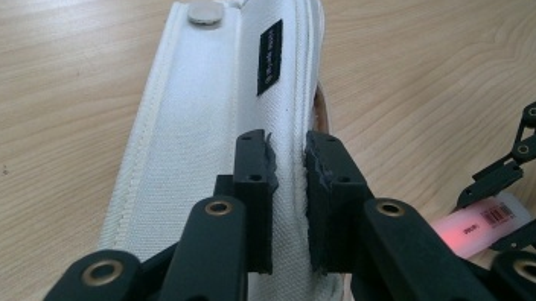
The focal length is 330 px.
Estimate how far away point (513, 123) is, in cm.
27.6
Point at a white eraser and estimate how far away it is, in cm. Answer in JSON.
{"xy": [478, 224], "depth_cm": 19.3}
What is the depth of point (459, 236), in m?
0.188
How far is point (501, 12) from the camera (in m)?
0.395
